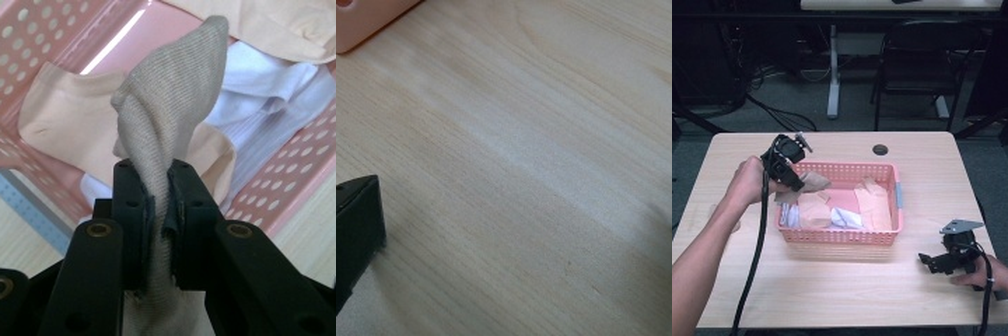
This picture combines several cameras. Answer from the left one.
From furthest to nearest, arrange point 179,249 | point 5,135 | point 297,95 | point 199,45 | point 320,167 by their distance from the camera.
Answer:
point 297,95
point 5,135
point 320,167
point 199,45
point 179,249

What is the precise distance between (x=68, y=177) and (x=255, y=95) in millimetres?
161

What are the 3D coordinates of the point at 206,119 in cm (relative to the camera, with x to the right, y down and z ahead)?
(2.9, -3.8, 24.6)

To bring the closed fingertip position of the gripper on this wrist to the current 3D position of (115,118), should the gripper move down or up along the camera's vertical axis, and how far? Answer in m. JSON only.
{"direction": "up", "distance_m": 0.049}

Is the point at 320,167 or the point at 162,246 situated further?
the point at 320,167

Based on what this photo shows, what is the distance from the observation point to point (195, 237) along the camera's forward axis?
0.081 m

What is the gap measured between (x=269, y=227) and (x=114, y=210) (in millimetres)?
127

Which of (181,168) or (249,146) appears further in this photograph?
(249,146)

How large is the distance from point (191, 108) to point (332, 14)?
0.229m

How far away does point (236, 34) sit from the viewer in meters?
0.265

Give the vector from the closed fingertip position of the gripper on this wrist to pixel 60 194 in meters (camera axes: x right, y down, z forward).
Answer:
(-0.074, 0.012, 0.106)

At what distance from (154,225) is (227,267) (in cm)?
2.6

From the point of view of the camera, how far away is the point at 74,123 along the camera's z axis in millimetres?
247

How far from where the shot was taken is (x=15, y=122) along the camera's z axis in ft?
0.807

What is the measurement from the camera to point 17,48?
0.664 feet

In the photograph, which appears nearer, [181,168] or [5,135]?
[181,168]

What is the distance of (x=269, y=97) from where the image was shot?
0.781 feet

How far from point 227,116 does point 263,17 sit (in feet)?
0.314

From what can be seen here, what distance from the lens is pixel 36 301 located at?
6.2cm

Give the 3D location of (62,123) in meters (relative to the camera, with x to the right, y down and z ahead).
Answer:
(-0.089, -0.037, 0.246)

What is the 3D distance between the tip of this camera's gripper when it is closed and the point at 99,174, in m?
0.140

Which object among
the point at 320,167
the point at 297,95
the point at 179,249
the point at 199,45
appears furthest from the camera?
the point at 297,95

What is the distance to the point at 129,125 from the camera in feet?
0.319

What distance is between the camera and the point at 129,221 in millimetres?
79

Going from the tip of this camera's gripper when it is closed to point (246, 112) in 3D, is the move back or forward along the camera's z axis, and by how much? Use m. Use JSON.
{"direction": "forward", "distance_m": 0.126}

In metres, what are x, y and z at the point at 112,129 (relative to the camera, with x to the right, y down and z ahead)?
(-0.047, -0.032, 0.250)

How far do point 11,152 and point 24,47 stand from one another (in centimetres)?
7.7
